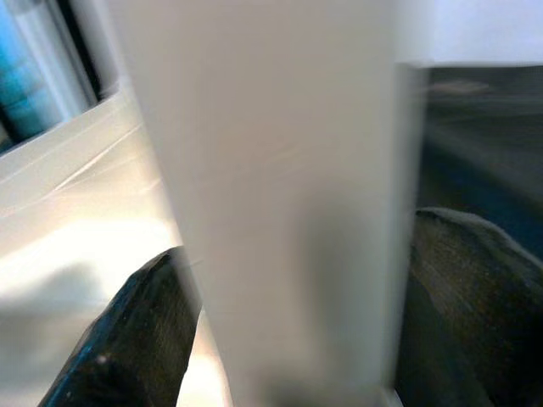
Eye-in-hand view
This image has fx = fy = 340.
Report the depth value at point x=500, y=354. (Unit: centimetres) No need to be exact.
6 cm from the camera.

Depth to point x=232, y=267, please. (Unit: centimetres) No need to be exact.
7 cm or so.

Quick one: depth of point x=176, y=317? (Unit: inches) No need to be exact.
I'd estimate 3 in.

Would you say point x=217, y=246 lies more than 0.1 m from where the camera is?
No.

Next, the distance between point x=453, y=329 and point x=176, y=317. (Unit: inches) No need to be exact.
Roughly 2 in.

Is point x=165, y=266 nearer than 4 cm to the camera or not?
No.

